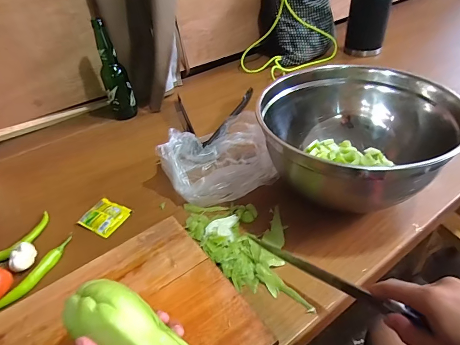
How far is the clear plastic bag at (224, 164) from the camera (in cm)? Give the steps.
Opposite edges: (163, 172), (265, 140)
Real size ≈ 20.9 cm
Size in pixels = sqrt((265 - 163)^2 + (172 - 140)^2) = 107 px
Focal length ≈ 320 px
Depth = focal length * real size / size in pixels = 320 * 20.9 / 107 = 62.5 cm
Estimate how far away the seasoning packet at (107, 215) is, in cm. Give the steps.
Opposite edges: (76, 223), (131, 210)
Real size ≈ 10.2 cm
Size in pixels = sqrt((131 - 76)^2 + (223 - 210)^2) = 57 px
Depth = focal length * real size / size in pixels = 320 * 10.2 / 57 = 57.3 cm
